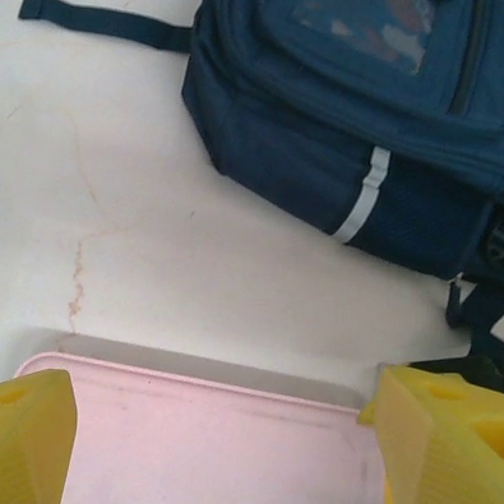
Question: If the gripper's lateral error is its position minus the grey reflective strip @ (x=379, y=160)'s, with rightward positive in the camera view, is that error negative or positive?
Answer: Negative.

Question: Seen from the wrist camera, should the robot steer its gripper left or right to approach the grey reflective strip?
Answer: Right.

